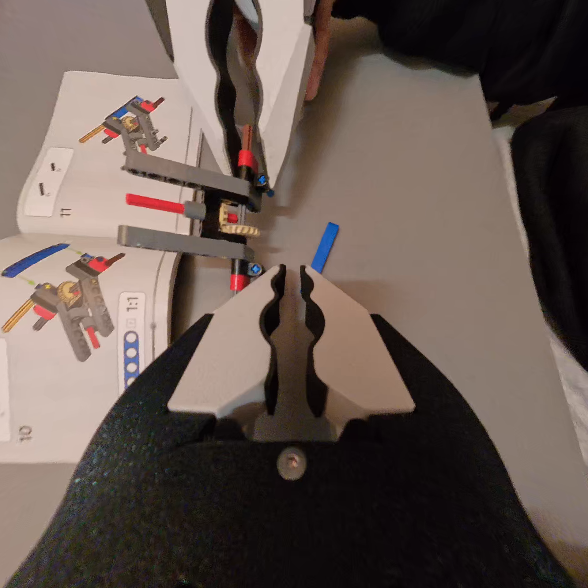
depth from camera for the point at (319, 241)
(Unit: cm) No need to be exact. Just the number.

18

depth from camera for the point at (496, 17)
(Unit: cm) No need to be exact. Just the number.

19

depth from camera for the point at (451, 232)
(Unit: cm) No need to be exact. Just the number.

19

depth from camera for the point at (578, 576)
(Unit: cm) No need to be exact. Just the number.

14

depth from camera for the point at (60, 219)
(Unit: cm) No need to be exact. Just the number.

16

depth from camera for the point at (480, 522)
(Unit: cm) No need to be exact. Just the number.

4

